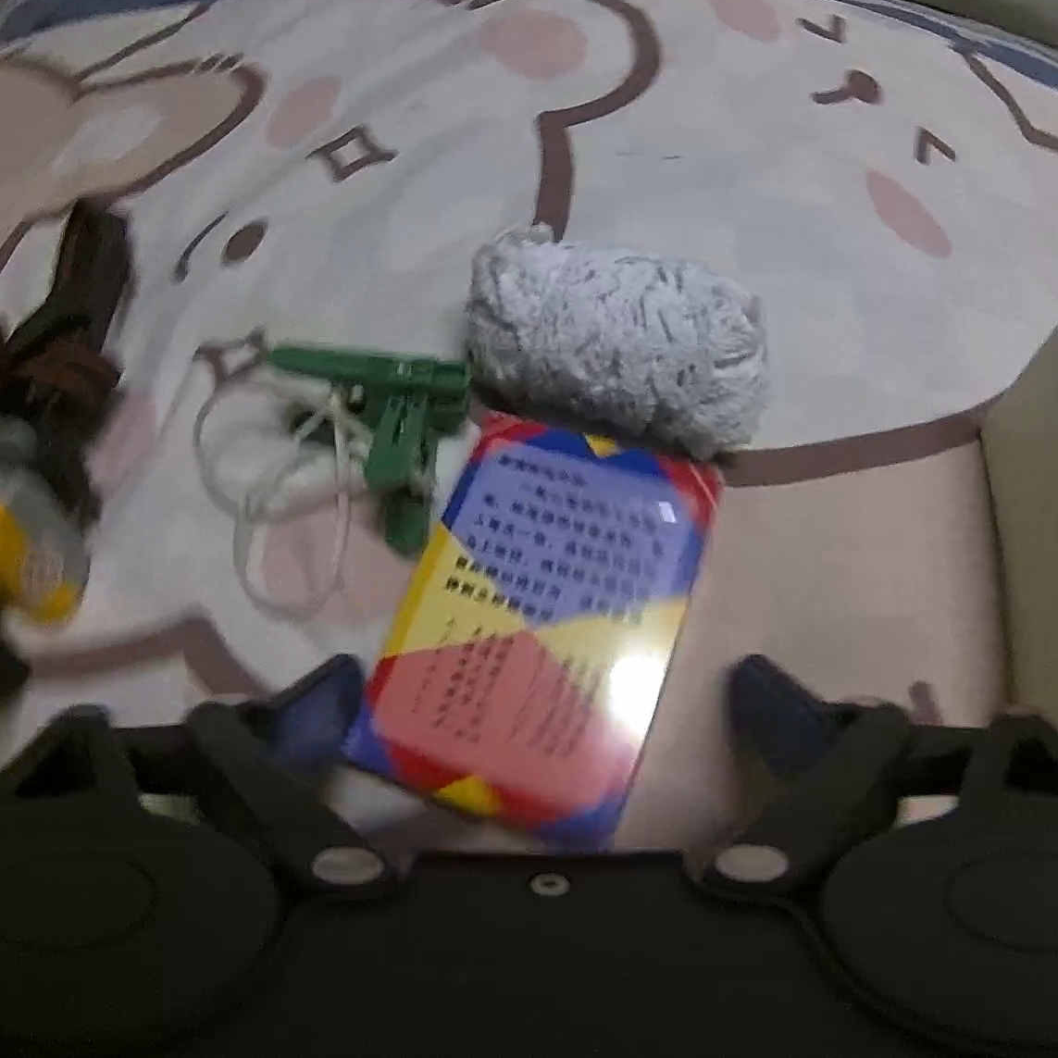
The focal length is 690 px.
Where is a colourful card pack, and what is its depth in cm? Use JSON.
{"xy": [541, 623], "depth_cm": 14.0}
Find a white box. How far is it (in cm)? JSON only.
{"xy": [1041, 522], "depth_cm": 14.3}
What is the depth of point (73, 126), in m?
0.255
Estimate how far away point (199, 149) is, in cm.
24.5
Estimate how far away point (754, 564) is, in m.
0.165
